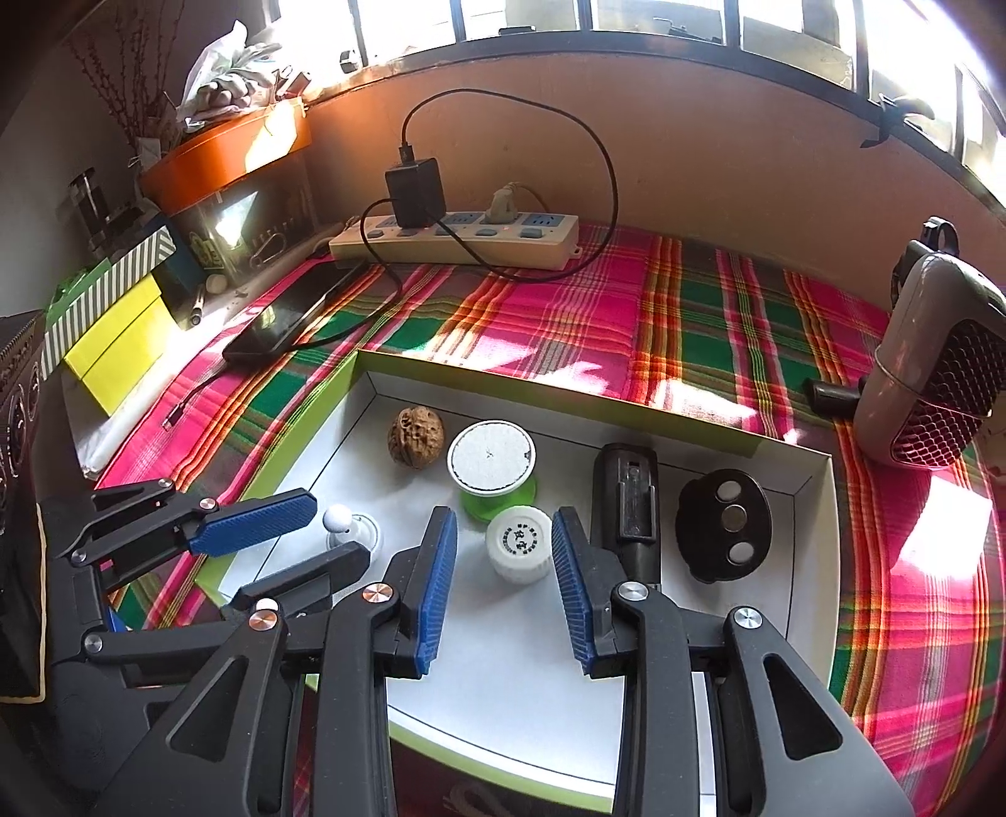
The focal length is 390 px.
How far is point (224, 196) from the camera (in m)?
0.313
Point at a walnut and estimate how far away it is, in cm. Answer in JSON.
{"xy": [415, 437], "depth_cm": 16.9}
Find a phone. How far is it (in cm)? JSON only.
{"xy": [296, 312], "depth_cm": 28.6}
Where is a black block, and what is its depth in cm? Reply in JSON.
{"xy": [626, 497], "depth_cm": 14.0}
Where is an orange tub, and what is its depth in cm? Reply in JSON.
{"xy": [227, 154], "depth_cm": 26.8}
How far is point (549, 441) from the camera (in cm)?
18.6
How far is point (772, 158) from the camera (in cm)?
22.7
